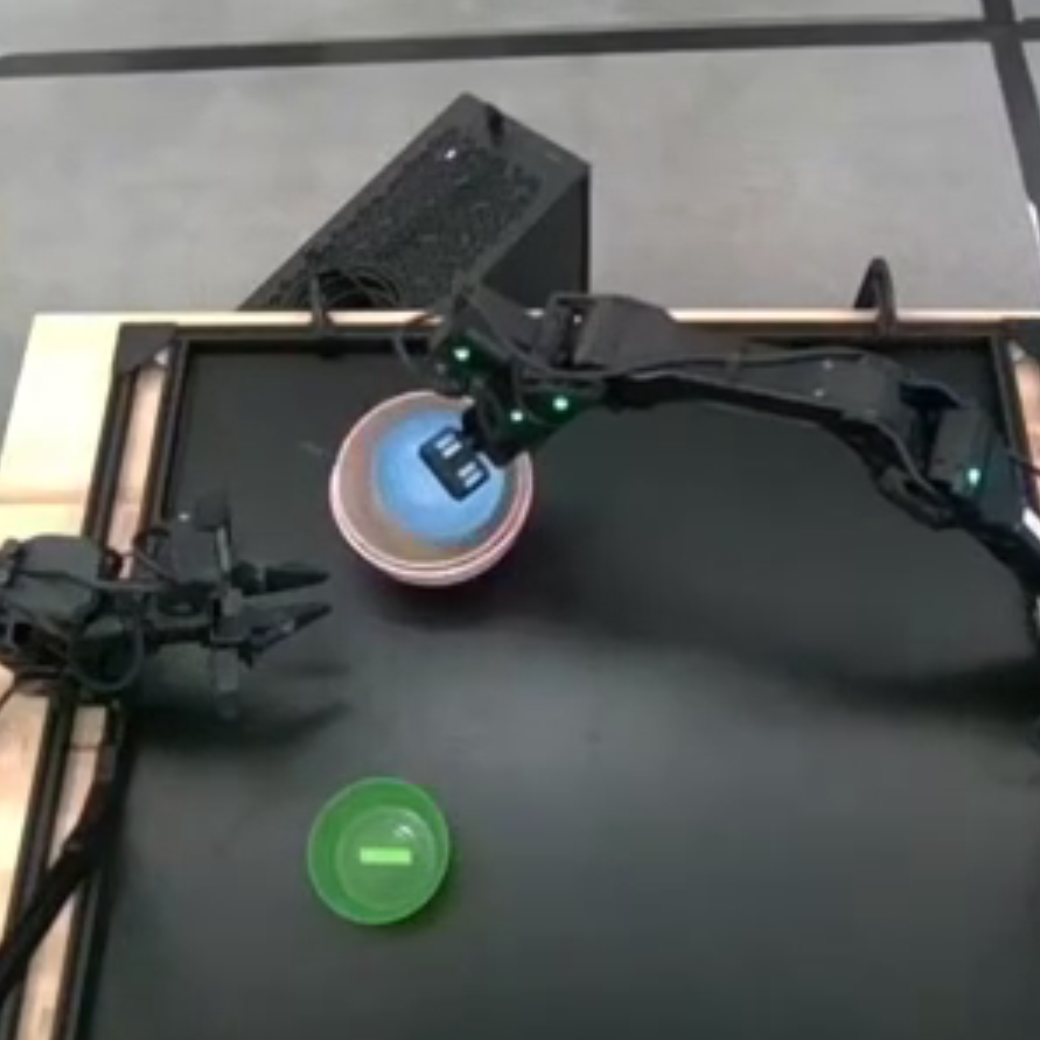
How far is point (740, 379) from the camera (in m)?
0.772
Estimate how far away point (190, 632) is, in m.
0.880
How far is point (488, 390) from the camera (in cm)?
92.2
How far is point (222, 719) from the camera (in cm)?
86.9
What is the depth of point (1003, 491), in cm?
81.0
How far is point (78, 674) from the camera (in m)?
0.926
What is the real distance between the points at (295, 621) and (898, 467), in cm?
48.8
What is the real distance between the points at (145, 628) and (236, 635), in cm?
6.9
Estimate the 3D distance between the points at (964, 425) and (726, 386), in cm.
17.2
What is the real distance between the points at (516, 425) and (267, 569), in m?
0.237
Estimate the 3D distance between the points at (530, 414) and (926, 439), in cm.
30.5
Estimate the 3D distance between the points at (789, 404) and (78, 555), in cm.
51.6
